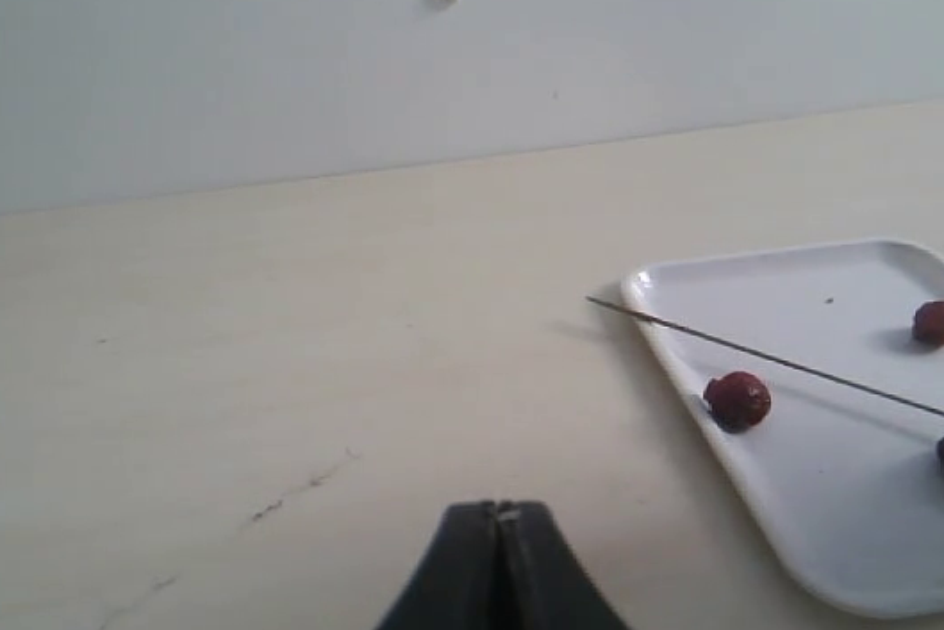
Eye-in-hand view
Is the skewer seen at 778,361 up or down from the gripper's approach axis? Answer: down
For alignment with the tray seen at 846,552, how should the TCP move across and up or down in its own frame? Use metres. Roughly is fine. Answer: right by 0.14 metres, down by 0.13 metres
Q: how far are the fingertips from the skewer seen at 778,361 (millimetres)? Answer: ~368 millimetres
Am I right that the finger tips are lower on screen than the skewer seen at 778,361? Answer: yes
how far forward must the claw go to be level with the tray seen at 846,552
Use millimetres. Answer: ~195 millimetres
